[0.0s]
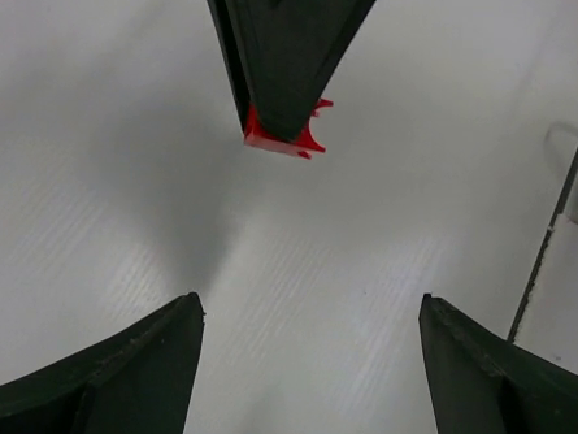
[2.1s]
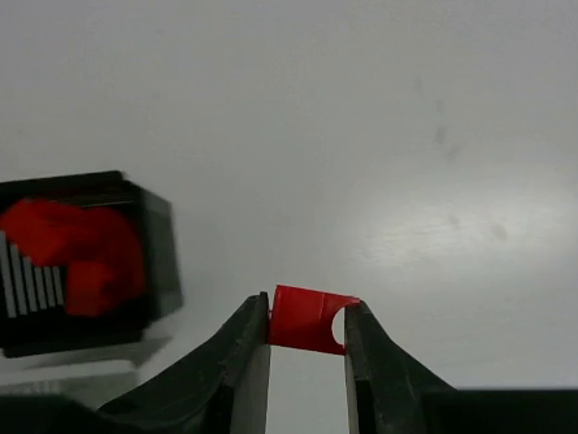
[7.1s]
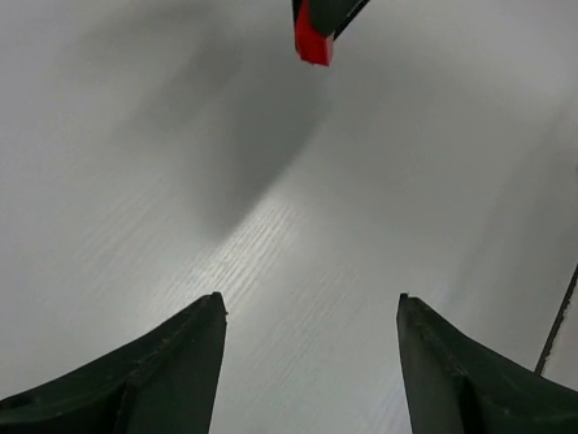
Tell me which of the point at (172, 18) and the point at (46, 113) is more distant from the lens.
the point at (172, 18)

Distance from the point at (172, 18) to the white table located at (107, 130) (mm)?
113 millimeters

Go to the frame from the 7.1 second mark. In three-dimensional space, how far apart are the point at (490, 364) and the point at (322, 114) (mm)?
349 millimeters

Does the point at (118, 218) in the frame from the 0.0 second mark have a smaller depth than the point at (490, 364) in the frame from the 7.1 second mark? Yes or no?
no

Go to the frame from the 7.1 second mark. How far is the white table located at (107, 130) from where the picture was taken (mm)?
366 millimeters

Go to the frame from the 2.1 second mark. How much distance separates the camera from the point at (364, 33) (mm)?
381 millimeters

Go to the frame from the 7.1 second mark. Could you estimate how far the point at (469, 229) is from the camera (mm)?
417 millimeters

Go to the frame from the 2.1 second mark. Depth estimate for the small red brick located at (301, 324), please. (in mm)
131 millimeters

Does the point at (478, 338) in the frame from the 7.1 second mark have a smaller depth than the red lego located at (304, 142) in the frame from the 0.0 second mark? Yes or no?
no

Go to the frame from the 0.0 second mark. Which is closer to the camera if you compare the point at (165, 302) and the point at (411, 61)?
the point at (165, 302)

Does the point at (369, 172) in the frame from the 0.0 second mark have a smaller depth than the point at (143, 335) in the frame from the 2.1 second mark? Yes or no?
no

